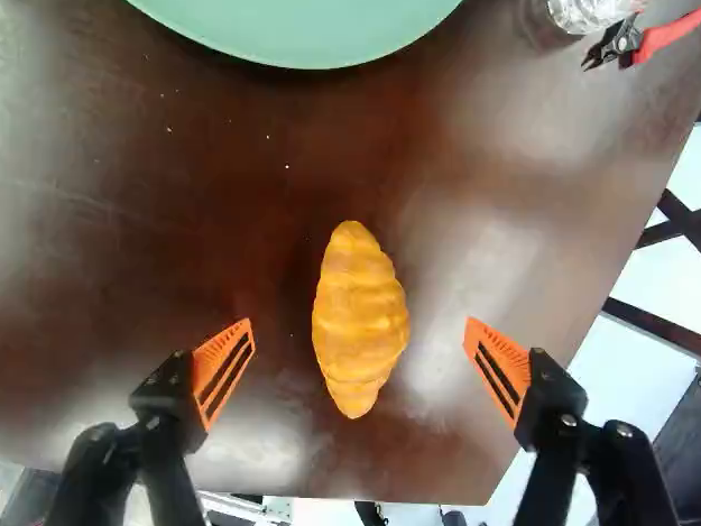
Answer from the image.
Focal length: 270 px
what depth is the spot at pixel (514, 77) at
roughly 18.7 cm
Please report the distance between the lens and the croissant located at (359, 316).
roughly 16.2 cm
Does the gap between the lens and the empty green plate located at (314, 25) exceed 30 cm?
no
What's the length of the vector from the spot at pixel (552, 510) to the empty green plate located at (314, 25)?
roughly 23.6 cm
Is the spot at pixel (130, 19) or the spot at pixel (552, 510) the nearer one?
the spot at pixel (552, 510)
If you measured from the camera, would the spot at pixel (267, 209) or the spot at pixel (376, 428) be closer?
the spot at pixel (267, 209)
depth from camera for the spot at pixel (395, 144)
roughly 18.3 cm
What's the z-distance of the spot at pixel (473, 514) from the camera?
roughly 138.5 cm
